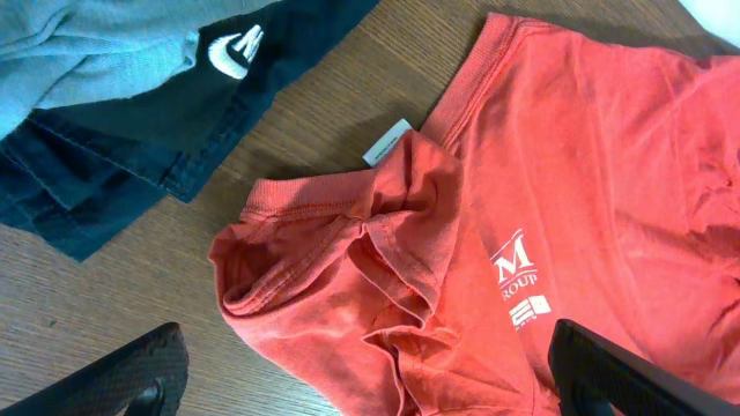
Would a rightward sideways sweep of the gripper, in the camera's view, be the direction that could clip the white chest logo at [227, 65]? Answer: no
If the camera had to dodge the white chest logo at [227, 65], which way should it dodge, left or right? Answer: right
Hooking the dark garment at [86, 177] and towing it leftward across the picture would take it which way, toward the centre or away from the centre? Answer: away from the centre
